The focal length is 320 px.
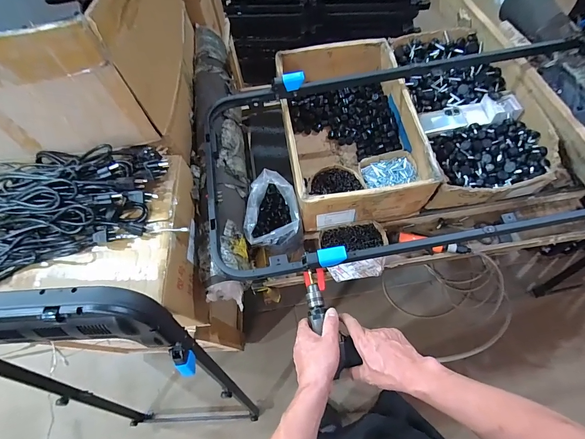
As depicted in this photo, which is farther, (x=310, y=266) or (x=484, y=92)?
(x=484, y=92)

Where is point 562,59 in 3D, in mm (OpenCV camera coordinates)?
(794, -470, 916)

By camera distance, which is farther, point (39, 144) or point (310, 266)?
point (39, 144)

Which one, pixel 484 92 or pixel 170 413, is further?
pixel 170 413

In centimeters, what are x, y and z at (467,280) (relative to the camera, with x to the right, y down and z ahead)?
(82.2, 28.7, 145.5)

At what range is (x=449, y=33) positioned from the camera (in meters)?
1.05

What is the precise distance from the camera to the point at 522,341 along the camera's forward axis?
4.179 ft

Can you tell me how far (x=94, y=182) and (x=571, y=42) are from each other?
4.201 feet

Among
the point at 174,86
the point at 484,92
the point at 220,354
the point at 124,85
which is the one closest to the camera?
the point at 124,85

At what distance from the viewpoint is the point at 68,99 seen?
60.9 centimetres

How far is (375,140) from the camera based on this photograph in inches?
38.80

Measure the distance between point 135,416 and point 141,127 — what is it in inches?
47.61

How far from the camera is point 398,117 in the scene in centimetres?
96.5

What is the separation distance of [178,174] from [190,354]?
1.246 feet

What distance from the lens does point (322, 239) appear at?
846 mm

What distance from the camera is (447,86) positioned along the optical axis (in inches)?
39.52

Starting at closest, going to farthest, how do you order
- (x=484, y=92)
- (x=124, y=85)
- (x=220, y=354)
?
(x=124, y=85), (x=484, y=92), (x=220, y=354)

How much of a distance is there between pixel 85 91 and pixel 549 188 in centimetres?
120.9

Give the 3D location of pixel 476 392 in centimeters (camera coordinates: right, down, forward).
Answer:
(25.1, 23.6, 42.1)

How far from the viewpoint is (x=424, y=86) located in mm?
1010

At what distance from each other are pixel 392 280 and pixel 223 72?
1.22 m

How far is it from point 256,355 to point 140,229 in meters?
0.93

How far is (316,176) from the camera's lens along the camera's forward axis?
2.914ft
